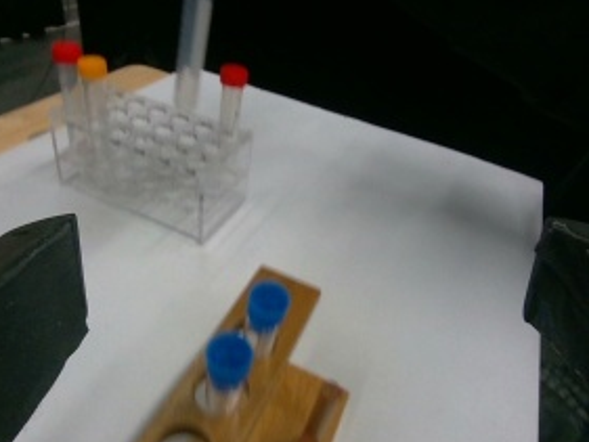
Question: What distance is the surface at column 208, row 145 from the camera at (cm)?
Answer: 36.6

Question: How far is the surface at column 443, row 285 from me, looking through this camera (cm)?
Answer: 38.3

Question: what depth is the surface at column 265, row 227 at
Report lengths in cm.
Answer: 40.4

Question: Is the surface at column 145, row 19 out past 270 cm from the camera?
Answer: no

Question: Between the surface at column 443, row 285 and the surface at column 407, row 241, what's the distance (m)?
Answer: 0.055

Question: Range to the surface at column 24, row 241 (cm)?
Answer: 7.0

